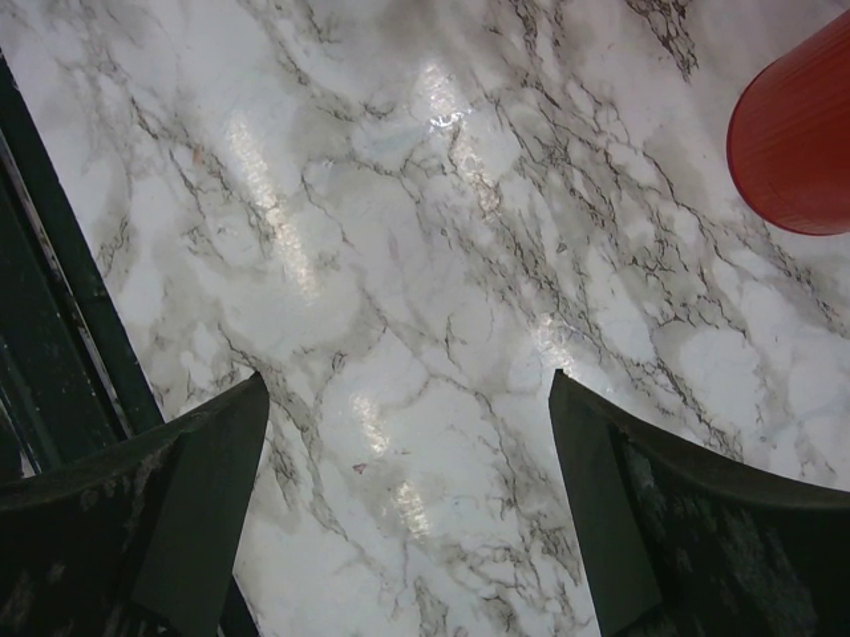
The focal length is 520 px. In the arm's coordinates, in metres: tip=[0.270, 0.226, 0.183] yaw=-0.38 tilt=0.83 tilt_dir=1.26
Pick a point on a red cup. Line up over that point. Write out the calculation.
Red cup: at (789, 125)
Where the gripper would land: (438, 340)
Error right in the image ≈ 0.170 m
Error up in the image ≈ 0.106 m
Image right, in the arm's axes = (cos(yaw), sin(yaw)) = (cos(-0.38), sin(-0.38)) = (0.929, -0.371)
Image up, in the arm's axes = (-sin(yaw), cos(yaw)) = (0.371, 0.929)
Move = error right * image right + error up * image up = 0.170 * (0.929, -0.371) + 0.106 * (0.371, 0.929) = (0.197, 0.035) m
Goal = tip + move = (0.270, 0.226) + (0.197, 0.035) = (0.467, 0.261) m
Length of the move = sqrt(0.197^2 + 0.035^2) = 0.200 m
Lined up before moving (within 0.02 m)? 0.200 >= 0.02, so no
